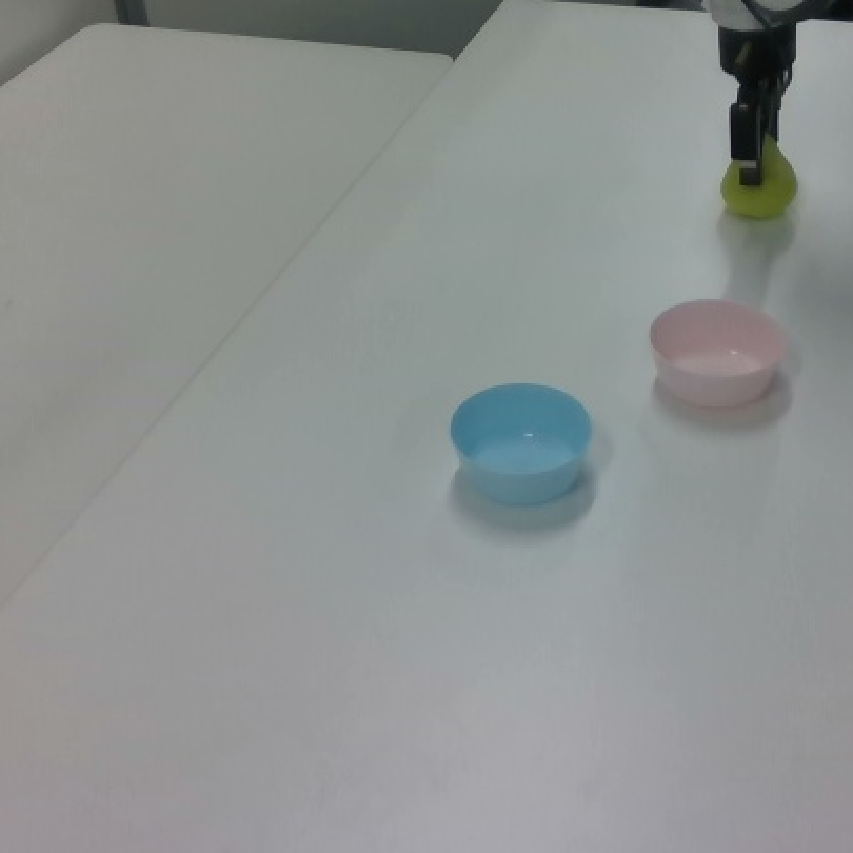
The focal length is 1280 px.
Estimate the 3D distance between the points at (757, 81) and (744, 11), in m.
0.078
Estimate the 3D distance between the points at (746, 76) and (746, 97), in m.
0.021
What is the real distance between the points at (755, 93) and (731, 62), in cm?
4.0
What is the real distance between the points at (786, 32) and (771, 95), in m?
0.070
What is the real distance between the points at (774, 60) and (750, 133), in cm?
7.3
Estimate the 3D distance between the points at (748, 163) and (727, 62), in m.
0.107
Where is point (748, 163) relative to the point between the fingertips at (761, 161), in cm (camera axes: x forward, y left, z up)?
-5.3, 2.6, -1.0
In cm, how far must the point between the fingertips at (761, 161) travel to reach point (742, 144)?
7.1
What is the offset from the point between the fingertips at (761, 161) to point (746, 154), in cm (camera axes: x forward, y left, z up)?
-8.0, 3.5, -0.5
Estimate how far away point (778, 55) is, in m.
1.252
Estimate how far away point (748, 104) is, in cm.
126.4
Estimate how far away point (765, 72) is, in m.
1.261
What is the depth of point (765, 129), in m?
1.294
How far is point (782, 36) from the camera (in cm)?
124.3
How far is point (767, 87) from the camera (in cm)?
129.5
